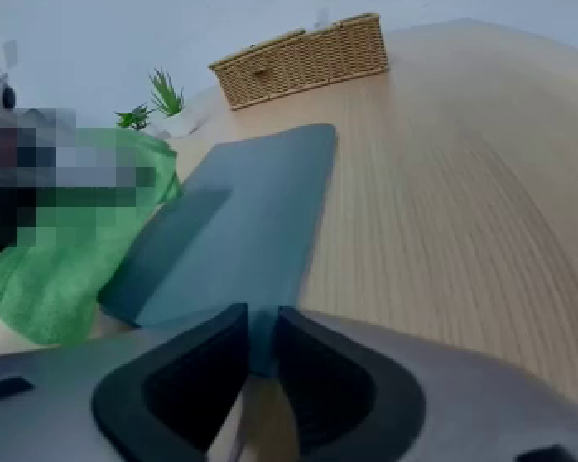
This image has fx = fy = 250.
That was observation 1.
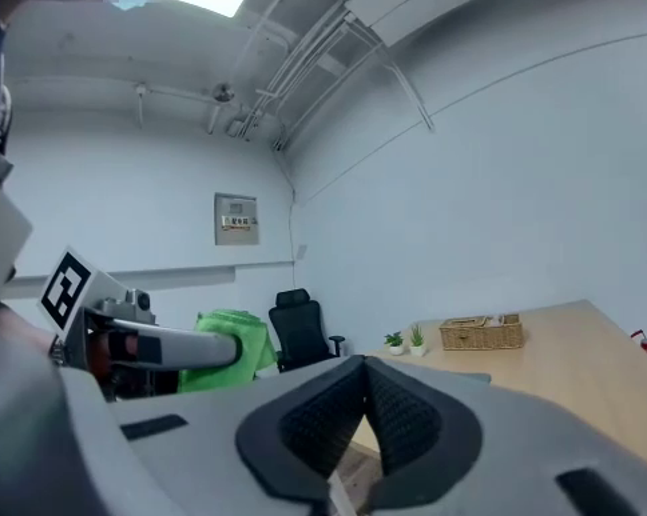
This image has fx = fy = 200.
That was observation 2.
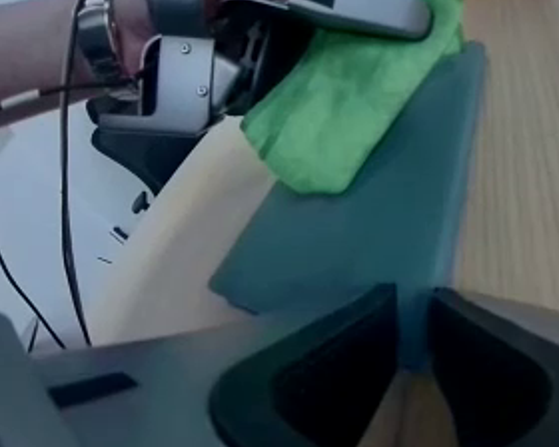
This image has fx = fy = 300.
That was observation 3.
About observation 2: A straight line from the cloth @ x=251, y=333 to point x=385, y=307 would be 152cm long.
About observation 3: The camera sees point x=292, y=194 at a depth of 21cm.
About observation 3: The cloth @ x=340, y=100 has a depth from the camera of 15cm.
